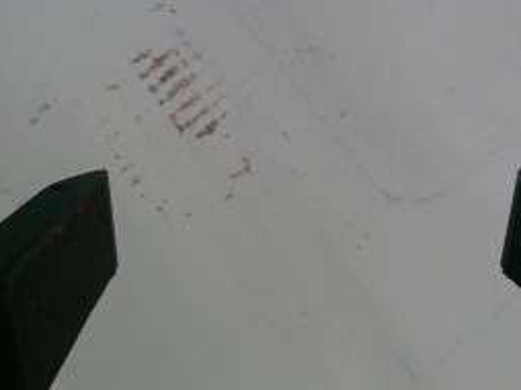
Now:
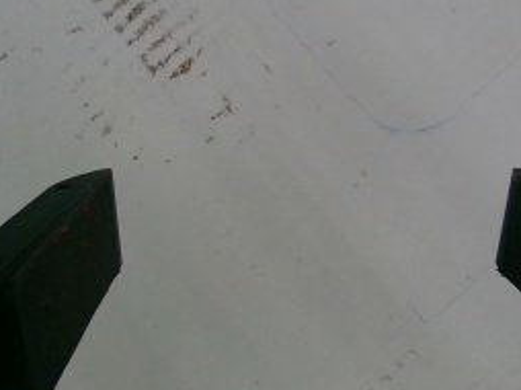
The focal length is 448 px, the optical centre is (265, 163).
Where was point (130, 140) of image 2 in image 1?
[156, 192]
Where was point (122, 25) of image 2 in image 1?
[155, 86]
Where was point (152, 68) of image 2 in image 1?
[180, 127]
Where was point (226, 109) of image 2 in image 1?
[245, 170]
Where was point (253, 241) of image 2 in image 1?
[262, 293]
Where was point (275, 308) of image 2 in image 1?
[279, 358]
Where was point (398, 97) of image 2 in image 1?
[401, 168]
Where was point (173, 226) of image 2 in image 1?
[190, 275]
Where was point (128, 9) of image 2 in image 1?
[161, 71]
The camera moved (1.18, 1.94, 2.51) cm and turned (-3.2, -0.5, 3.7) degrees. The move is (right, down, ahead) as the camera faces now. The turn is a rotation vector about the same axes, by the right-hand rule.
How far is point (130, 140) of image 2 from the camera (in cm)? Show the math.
In image 1: (156, 192)
Lens distortion: small
With the camera's turn undone = (156, 192) rotated by (3.2, 0.5, -3.7) degrees = (162, 174)
Disparity in y = 174 - 140 = 34 px
Pixels from centre = 174 - 163 = 11 px
Depth = (focal length * move down - pixels from centre * move ahead) / disparity = (448 * 1.94 - 11 * 2.51) / 34 = (869.12 - 27.61) / 34 = 841.51 / 34 = 24.8 cm
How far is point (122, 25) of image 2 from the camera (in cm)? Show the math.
In image 1: (155, 86)
Lens distortion: small
With the camera's turn undone = (155, 86) rotated by (3.2, 0.5, -3.7) degrees = (152, 67)
Disparity in y = 67 - 25 = 42 px
Pixels from centre = 67 - 163 = -96 px
Depth = (focal length * move down - pixels from centre * move ahead) / disparity = (448 * 1.94 - (-96) * 2.51) / 42 = (869.12 - (-240.96)) / 42 = 1110.08 / 42 = 26.4 cm
